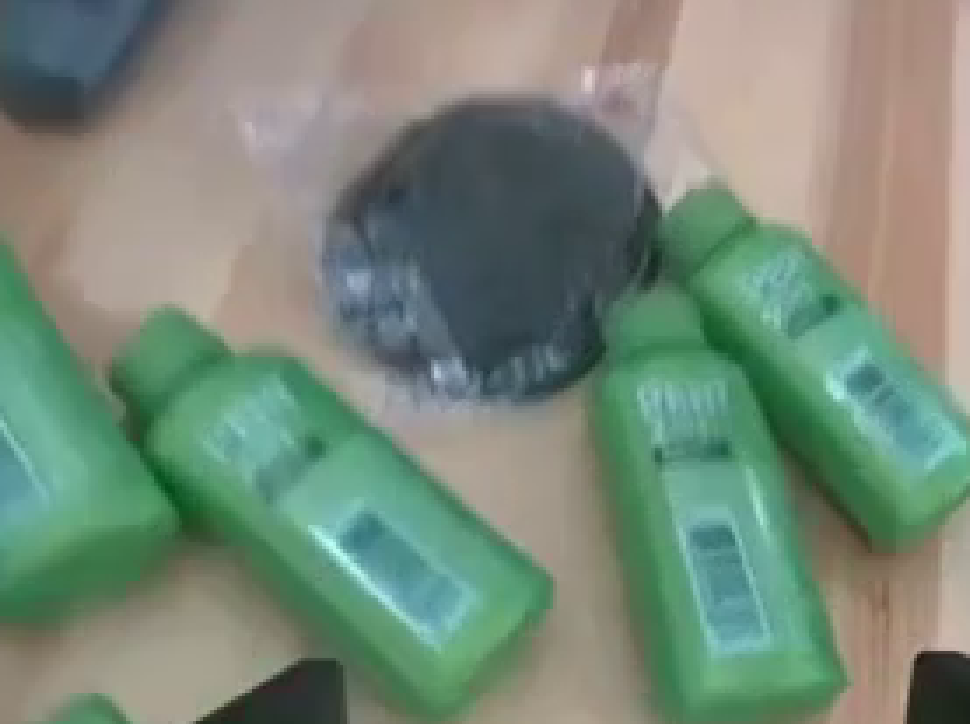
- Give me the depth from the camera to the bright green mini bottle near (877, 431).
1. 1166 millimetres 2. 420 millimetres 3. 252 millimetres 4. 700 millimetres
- 3.
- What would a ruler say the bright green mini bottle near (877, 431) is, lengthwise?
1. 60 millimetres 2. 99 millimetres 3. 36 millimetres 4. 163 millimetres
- 2.
